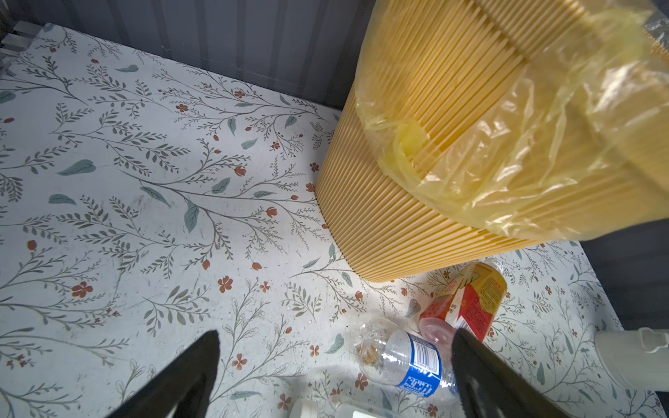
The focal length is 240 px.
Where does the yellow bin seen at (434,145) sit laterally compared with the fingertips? Right: 6.9 centimeters
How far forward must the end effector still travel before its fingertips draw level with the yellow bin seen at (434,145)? 9.7 centimeters
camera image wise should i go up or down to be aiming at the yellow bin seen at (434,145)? Up
